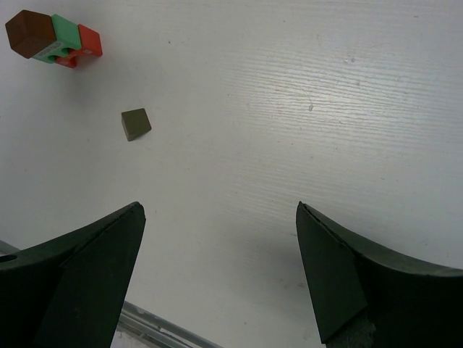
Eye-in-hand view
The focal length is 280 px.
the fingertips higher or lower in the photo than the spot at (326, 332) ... higher
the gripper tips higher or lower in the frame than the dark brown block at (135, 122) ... lower
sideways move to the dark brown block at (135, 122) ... 4.4 inches left
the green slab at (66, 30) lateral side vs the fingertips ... left
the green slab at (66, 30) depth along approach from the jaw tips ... 10.2 inches
